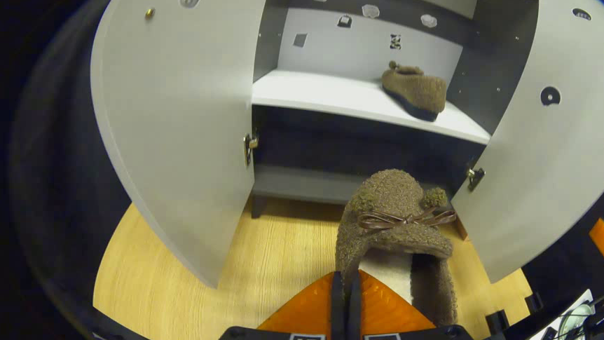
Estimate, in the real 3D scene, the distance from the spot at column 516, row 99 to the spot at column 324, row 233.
57.0 centimeters
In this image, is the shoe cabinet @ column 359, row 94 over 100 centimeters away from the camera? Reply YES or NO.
NO
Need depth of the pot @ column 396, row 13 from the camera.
no pot in view
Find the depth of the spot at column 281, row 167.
53.3 centimeters
